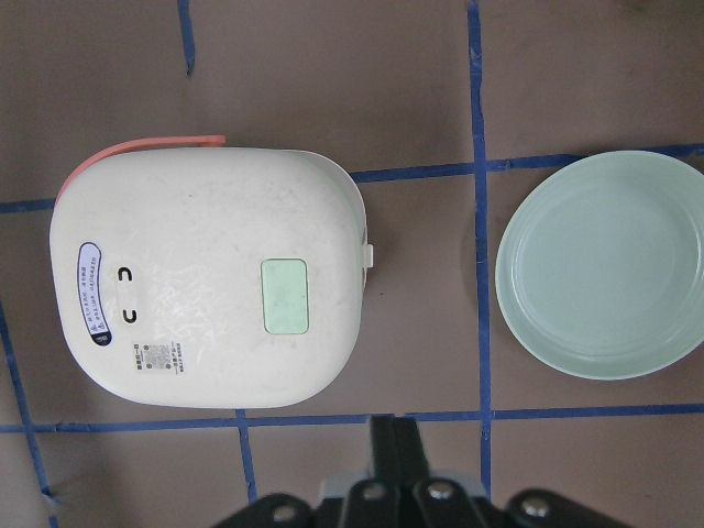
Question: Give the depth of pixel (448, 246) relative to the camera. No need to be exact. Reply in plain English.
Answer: In camera coordinates, pixel (448, 246) has a depth of 18 in.

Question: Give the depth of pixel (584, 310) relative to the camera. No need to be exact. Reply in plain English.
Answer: In camera coordinates, pixel (584, 310) has a depth of 18 in.

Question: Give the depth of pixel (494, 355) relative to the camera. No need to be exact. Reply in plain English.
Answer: In camera coordinates, pixel (494, 355) has a depth of 19 in.

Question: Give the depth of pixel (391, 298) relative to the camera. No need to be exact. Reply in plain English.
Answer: In camera coordinates, pixel (391, 298) has a depth of 19 in.

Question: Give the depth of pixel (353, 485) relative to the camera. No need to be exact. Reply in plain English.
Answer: In camera coordinates, pixel (353, 485) has a depth of 5 in.

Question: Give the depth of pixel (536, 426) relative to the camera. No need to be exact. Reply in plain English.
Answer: In camera coordinates, pixel (536, 426) has a depth of 20 in.

